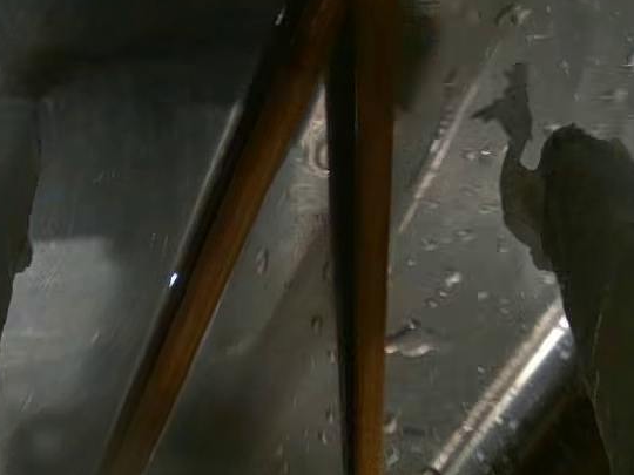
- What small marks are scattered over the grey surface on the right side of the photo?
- Droplets
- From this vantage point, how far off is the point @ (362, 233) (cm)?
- Roughly 17.0 cm.
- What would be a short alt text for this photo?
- Two sticks over a wet, shiny surface
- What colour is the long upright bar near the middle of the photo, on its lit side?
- Brown
